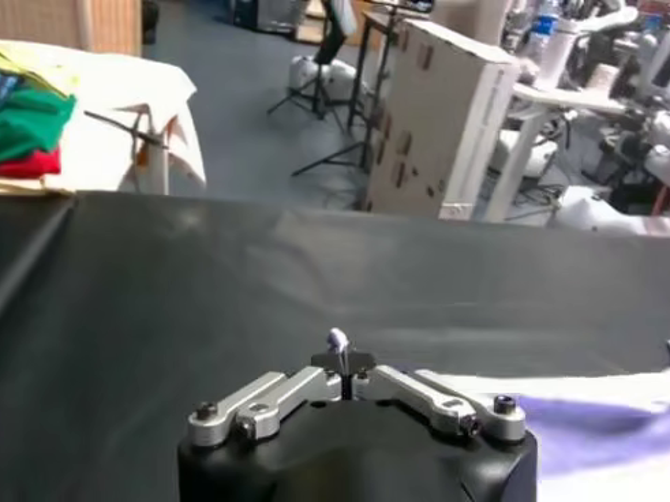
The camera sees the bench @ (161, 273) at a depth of 15.5 in.
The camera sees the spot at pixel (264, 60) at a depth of 172.0 in.
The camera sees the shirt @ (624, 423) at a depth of 12.4 in.
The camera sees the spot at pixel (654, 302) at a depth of 19.5 in.
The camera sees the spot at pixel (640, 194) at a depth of 81.9 in.
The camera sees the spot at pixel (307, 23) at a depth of 204.9 in.
